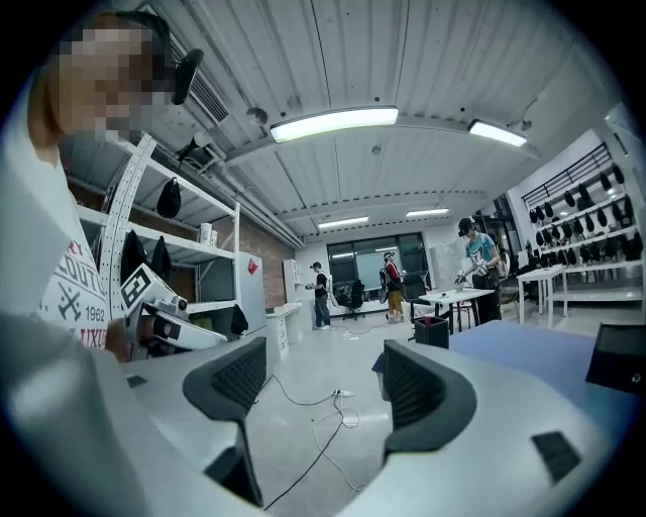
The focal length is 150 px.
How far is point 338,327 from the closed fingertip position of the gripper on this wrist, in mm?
3851

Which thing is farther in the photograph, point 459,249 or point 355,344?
point 459,249

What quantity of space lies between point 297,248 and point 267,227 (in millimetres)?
1734

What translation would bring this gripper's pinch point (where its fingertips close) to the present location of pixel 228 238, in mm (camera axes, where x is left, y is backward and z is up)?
(893, -1195, 273)

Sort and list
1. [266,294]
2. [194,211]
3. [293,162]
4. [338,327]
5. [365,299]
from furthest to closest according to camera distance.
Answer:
1. [365,299]
2. [338,327]
3. [266,294]
4. [293,162]
5. [194,211]

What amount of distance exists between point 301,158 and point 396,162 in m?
1.502

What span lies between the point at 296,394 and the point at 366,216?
3.398 meters

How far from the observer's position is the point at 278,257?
3.764 metres

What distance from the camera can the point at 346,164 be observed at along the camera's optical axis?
2.109 meters

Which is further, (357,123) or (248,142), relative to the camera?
(248,142)

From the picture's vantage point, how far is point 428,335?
0.383 metres

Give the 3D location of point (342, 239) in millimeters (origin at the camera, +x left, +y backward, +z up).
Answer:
(-588, -4652, 683)

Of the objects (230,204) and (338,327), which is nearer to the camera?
(230,204)

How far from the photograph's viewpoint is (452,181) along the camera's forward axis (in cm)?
246.4

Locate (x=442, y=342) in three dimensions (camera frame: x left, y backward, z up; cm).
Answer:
(-37.0, -37.0, -25.2)

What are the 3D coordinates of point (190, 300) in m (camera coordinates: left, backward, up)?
(1.359, -1.239, -0.392)

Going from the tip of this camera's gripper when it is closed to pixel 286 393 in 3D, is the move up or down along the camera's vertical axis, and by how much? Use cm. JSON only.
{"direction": "down", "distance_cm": 126.2}

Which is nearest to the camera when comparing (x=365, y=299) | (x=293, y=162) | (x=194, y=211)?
(x=194, y=211)

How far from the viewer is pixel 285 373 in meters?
1.635

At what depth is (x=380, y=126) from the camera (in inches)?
48.33

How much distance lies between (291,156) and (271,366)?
2.828 metres

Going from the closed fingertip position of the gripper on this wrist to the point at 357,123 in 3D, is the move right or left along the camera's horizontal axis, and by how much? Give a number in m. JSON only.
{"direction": "right", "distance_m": 0.321}

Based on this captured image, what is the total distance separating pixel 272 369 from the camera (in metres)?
1.676

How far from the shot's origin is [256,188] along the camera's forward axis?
2.381 meters

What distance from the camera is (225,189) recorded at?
1665 millimetres

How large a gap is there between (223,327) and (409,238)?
196.44 inches

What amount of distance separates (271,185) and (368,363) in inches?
121.89
